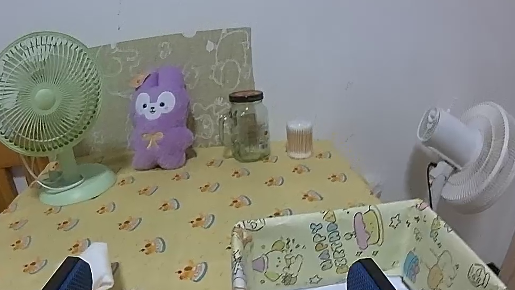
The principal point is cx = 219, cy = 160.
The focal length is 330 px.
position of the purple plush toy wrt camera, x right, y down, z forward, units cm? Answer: [-12.0, -6.6, 67.3]
